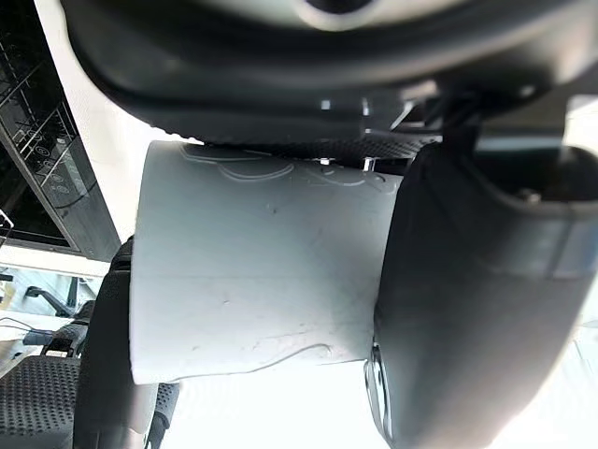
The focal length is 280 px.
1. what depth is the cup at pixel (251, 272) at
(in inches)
It's about 2.3 inches away.
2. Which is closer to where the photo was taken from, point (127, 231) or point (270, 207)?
Point (270, 207).
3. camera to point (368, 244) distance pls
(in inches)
Somewhere near 2.6 inches.
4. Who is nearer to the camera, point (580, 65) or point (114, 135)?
Point (580, 65), it seems.
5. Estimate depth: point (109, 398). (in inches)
About 2.9 inches.
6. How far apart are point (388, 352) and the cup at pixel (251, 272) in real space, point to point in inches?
About 1.4 inches.
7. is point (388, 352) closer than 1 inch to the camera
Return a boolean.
False
